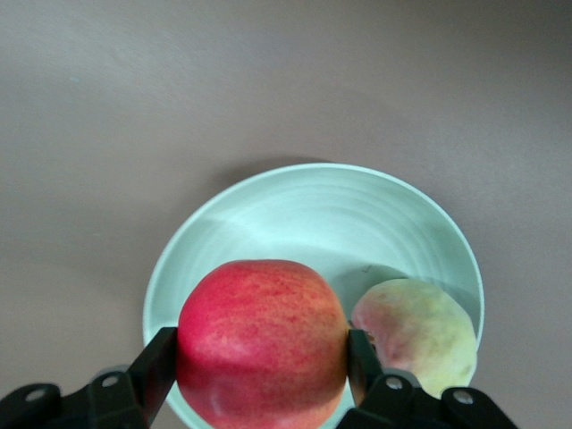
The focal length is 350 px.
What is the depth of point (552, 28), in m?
0.220
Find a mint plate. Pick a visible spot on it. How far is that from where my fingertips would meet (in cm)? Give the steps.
Where the fingertips would meet: pixel (265, 341), depth ~ 16.4 cm
Mint plate: pixel (295, 215), depth ~ 22.9 cm
Forward = object depth - fingertip depth = 22.9 - 16.4 = 6.5 cm
Right of the fingertips ~ 1.5 cm
Down from the fingertips ~ -6.0 cm
Straight-line distance = sqrt(forward**2 + right**2 + down**2) = sqrt(6.5**2 + 1.5**2 + (-6.0)**2) = 9.0 cm
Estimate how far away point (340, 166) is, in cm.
20.6
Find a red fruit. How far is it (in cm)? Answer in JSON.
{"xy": [261, 343], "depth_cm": 12.3}
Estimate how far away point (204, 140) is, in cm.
22.1
